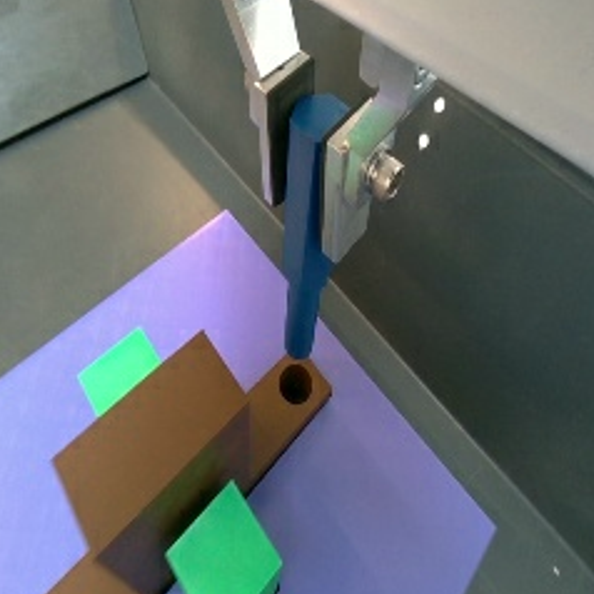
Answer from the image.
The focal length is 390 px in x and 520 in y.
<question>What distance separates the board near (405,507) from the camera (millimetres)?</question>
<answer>approx. 208 millimetres</answer>
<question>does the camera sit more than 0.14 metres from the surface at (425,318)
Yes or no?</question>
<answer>yes</answer>
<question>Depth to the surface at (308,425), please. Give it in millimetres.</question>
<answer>approx. 223 millimetres</answer>
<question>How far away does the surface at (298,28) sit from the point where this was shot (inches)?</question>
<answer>approx. 12.0 inches</answer>
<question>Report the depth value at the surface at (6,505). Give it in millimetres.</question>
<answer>approx. 189 millimetres</answer>
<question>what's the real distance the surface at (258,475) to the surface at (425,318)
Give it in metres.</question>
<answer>approx. 0.156 metres</answer>
